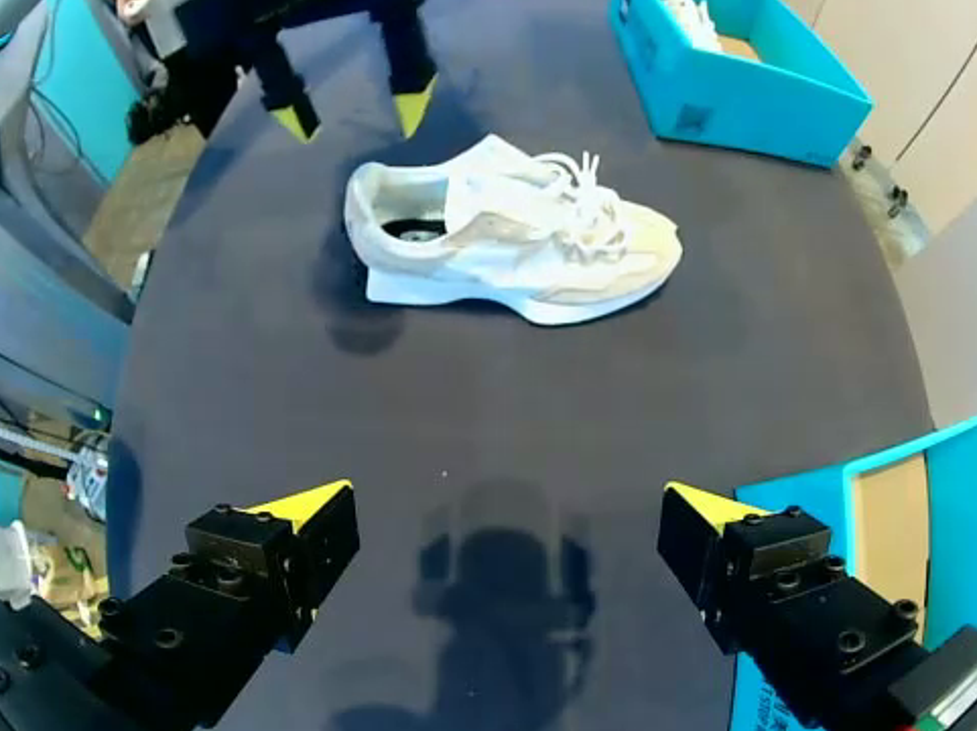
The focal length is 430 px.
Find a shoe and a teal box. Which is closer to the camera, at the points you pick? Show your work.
Shoe: pixel (514, 230), depth ≈ 29.1 cm
Teal box: pixel (795, 104), depth ≈ 38.2 cm
Depths: 29.1 < 38.2
Closer: shoe
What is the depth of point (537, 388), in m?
0.350
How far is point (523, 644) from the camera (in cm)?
27.0
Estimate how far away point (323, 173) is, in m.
0.443
